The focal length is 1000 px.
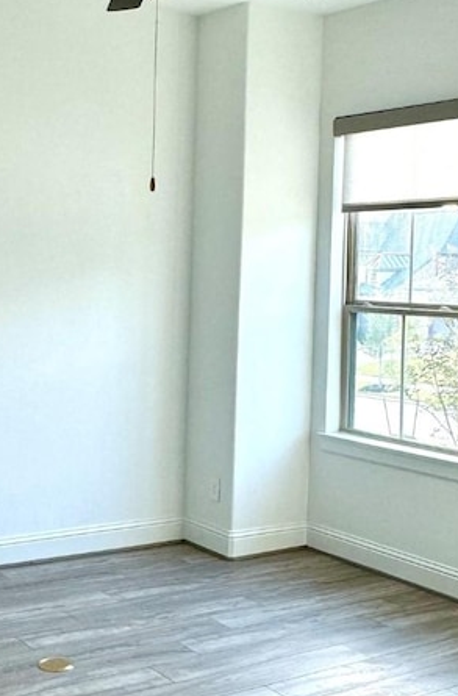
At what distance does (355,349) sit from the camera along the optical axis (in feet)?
17.4

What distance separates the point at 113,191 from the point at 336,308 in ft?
4.40

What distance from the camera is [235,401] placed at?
203 inches

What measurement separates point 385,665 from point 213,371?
6.36 ft

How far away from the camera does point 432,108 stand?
15.3 ft

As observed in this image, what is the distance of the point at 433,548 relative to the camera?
476 cm

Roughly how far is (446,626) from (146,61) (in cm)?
312

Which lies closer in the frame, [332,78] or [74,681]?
[74,681]

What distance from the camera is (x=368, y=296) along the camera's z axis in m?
5.22

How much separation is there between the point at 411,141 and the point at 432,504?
174cm

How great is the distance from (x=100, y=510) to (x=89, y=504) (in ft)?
0.25

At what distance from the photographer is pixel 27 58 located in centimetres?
478

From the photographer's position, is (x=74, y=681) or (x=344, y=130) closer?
(x=74, y=681)

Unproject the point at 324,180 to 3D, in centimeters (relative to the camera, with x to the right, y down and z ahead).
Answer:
(51, -90, 532)

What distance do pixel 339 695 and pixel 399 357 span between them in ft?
6.38

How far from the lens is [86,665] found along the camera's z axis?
372 cm

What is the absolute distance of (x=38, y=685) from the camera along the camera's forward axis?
3.52m

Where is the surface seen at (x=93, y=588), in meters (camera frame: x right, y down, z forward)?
(-0.63, 1.11, 4.62)

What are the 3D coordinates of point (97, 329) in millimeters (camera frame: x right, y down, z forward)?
(-681, -99, 5132)

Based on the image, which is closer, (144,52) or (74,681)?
(74,681)

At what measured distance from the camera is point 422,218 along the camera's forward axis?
192 inches
